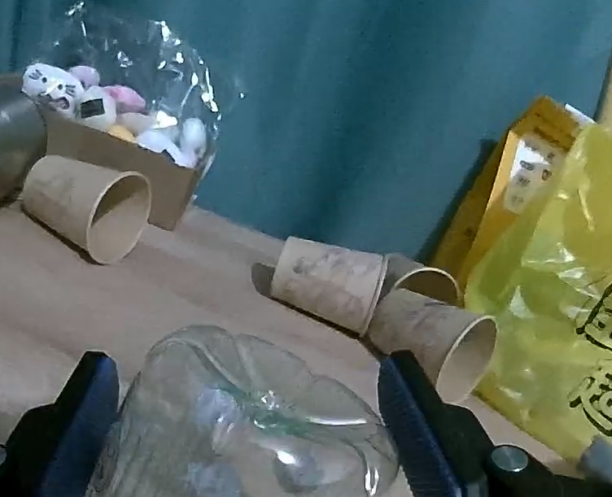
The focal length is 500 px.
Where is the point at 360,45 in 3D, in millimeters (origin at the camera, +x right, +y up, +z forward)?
(65, 224, 524)

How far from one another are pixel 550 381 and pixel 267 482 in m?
0.357

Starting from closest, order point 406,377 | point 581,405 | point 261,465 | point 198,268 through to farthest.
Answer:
point 261,465 < point 406,377 < point 581,405 < point 198,268

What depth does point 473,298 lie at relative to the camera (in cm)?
43.4

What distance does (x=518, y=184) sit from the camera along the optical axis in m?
0.471

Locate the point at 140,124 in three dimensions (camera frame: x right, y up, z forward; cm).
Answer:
(-16.4, 12.4, 47.1)

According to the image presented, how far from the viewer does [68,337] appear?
0.239m

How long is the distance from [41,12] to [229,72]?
0.754 feet

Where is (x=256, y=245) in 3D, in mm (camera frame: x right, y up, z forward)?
(-55, 4, 565)

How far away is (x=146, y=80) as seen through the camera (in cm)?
50.0

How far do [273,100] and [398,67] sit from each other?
0.145 meters

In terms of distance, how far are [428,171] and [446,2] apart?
191 mm

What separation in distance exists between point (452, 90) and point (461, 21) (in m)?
0.079

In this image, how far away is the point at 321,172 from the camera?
57.7cm

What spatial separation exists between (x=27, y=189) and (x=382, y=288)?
288 millimetres

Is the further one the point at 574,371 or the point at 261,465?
the point at 574,371

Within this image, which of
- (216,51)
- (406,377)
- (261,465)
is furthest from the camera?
(216,51)

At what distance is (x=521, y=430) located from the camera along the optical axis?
0.365 metres

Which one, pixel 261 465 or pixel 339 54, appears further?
pixel 339 54

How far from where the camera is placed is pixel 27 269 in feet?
0.876

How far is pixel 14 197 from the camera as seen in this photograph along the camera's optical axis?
0.332m

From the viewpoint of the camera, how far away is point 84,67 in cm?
45.0

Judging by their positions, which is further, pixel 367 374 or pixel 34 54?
pixel 34 54
